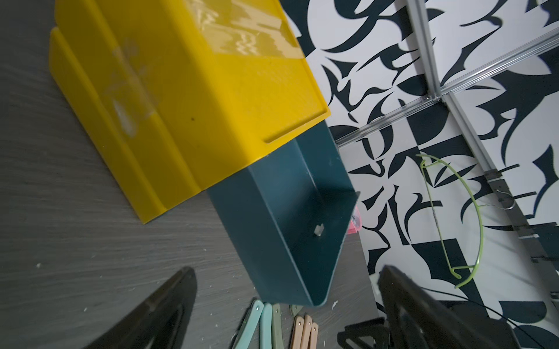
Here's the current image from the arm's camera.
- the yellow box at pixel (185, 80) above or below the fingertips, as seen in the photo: above
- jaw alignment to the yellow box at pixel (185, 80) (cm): left 6.7, up 7.8
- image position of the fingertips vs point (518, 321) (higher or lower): higher
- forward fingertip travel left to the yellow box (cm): 8.1
